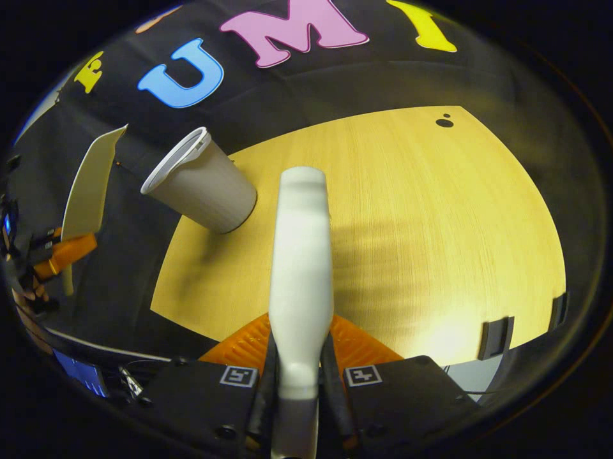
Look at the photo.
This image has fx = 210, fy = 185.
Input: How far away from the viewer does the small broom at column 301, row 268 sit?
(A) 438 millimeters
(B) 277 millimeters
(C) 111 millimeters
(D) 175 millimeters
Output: C
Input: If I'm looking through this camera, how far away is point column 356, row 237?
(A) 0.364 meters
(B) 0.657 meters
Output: A
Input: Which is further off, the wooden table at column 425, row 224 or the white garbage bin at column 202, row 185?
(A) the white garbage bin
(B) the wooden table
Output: A
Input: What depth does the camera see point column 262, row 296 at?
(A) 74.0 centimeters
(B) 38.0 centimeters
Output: B
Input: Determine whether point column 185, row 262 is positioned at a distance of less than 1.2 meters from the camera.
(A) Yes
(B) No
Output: A
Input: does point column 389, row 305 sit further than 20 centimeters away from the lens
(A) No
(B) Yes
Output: B
